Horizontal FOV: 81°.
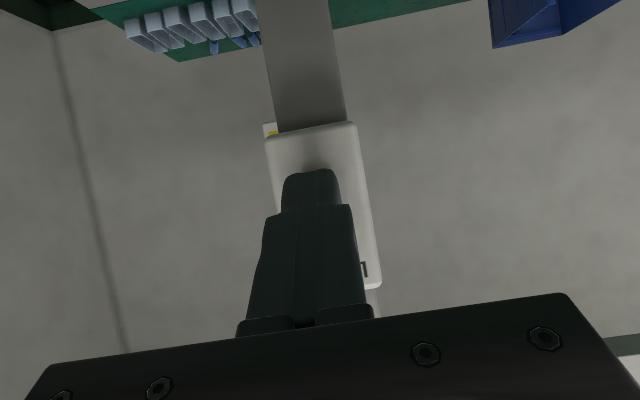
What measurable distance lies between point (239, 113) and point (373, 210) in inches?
33.70

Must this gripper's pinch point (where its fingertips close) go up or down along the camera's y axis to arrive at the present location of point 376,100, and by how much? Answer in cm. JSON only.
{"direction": "up", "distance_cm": 50.0}

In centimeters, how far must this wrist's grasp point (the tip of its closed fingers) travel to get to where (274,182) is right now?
3.0

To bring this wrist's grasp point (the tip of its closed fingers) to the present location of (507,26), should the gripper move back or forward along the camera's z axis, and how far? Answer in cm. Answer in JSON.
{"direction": "forward", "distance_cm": 58.3}

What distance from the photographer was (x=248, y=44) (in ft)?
2.899

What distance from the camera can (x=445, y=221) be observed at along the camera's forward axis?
1930mm

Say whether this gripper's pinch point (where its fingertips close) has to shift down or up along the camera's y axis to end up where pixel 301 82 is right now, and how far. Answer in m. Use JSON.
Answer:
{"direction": "up", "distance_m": 0.062}

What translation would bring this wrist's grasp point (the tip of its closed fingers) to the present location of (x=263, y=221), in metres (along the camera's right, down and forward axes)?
(-0.298, 0.114, 1.847)

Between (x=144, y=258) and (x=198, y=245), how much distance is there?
316 mm

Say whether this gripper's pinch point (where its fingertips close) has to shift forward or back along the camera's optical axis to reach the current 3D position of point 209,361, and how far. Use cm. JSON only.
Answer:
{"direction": "back", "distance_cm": 8.9}

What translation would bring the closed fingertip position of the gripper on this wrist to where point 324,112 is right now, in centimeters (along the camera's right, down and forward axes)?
(0.4, -4.7, 4.6)

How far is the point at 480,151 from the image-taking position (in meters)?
1.883

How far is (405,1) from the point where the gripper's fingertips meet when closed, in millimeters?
789

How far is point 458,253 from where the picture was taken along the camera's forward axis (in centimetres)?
194.1

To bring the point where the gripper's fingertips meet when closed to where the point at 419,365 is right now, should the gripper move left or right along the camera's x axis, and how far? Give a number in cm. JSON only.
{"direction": "right", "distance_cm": 1.7}

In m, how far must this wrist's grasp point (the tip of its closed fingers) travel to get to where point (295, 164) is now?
0.028

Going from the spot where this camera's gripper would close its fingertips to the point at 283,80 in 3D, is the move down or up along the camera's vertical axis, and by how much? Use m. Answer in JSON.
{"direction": "up", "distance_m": 0.064}

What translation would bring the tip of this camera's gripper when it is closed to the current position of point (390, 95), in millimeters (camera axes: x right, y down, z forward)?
(355, -523, 1735)

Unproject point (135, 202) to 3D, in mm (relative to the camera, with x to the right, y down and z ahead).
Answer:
(-998, 14, 2042)

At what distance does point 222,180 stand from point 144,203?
1.482ft
